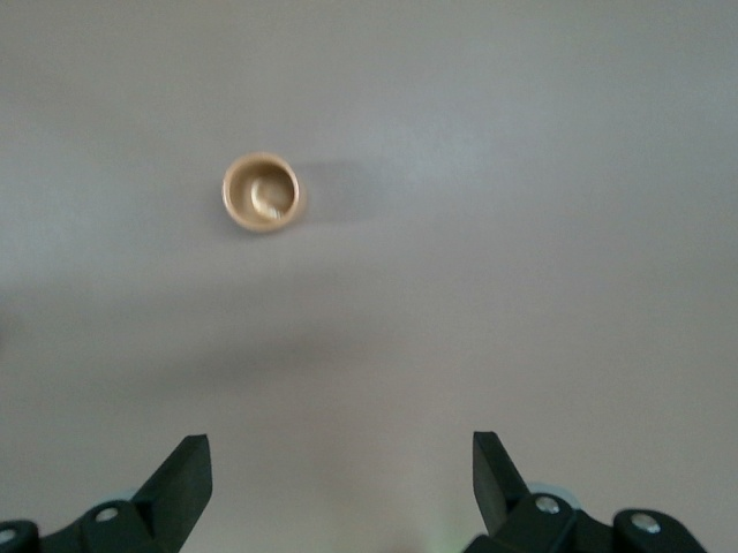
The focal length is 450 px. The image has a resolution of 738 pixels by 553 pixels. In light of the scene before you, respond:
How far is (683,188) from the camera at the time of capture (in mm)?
609

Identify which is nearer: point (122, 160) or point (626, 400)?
point (122, 160)

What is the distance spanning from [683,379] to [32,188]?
95.5cm

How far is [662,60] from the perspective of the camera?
58.1cm

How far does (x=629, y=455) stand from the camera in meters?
0.67

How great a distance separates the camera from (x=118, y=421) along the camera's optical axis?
644mm

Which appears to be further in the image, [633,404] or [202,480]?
[633,404]

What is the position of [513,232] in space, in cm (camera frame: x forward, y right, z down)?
(61.4, 19.5, -6.4)

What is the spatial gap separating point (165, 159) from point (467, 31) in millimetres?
428

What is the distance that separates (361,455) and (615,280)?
446 mm

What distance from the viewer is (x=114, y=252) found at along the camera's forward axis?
605mm

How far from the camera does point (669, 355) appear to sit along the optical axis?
649mm

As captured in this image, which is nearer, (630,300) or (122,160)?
(122,160)

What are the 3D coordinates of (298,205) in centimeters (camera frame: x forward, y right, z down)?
(50.2, -8.3, -8.2)

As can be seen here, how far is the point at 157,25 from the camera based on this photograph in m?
0.56

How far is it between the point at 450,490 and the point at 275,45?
0.68m

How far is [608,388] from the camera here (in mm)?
655

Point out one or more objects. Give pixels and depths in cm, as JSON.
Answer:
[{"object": "orange-brown cup", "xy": [262, 192], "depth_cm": 58.7}]
